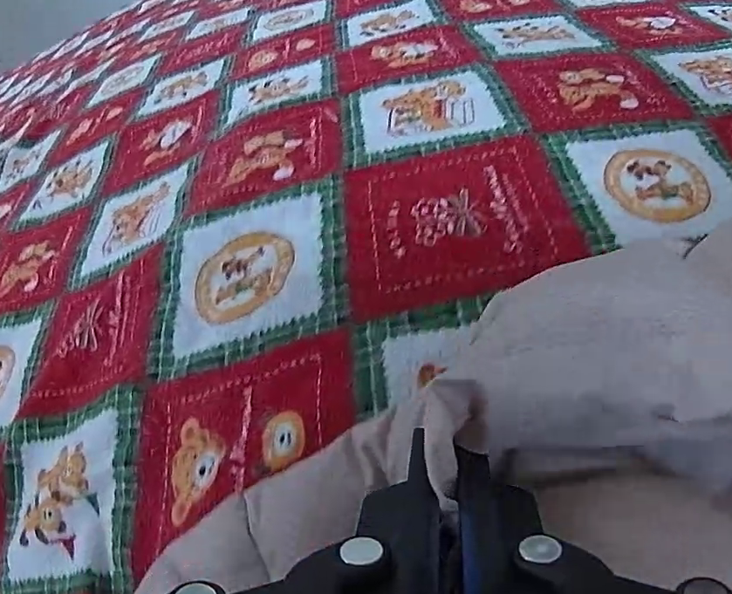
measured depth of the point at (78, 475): 19.2 cm.
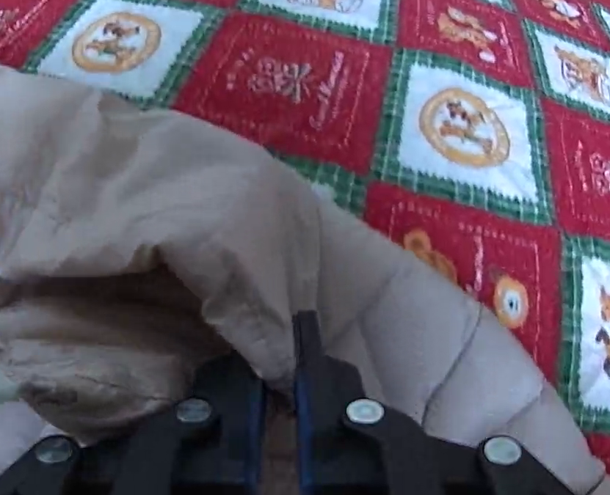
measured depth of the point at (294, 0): 23.8 cm.
